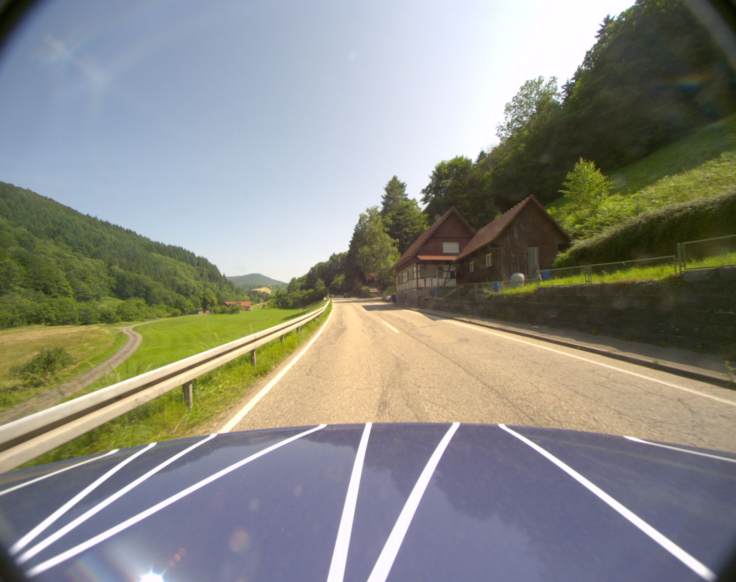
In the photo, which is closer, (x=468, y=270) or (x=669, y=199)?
(x=669, y=199)

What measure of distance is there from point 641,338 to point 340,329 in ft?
33.1

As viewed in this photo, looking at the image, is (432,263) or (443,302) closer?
(443,302)

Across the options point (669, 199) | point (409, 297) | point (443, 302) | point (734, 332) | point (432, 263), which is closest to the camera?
point (734, 332)

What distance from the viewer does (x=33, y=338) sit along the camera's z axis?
64450 millimetres

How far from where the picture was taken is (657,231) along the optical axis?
9.16m

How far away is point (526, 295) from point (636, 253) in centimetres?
493

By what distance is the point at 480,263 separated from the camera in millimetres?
17013

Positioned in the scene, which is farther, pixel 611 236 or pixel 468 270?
pixel 468 270

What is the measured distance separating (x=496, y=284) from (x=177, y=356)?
1873 inches

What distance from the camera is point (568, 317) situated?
8389mm

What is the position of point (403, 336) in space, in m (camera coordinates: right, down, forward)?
(1.28, 1.61, 9.73)

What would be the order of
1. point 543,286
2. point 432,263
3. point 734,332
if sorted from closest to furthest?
1. point 734,332
2. point 543,286
3. point 432,263

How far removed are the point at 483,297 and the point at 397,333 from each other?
5738 mm

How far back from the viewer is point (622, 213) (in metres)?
13.9

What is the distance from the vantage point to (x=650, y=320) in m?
6.18

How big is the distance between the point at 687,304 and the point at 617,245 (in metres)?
6.73

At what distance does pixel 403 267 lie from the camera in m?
27.5

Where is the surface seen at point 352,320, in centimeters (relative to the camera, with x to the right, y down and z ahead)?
(-104, 163, 1615)

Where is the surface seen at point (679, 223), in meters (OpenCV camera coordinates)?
(10.30, -2.34, 8.60)

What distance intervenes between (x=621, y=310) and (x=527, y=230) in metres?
8.55

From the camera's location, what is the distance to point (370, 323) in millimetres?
13859

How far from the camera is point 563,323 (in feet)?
27.9
